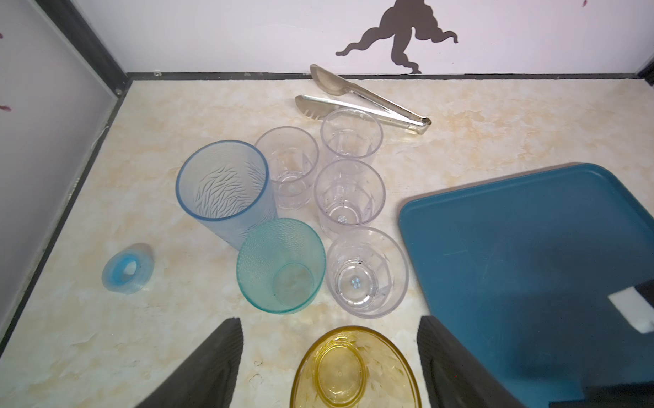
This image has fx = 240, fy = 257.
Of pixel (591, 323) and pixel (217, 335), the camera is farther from pixel (591, 323).
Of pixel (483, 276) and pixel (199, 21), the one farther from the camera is pixel (199, 21).
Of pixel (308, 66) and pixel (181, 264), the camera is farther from pixel (308, 66).
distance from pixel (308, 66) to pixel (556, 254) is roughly 0.527 m
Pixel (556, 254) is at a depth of 0.336 m.
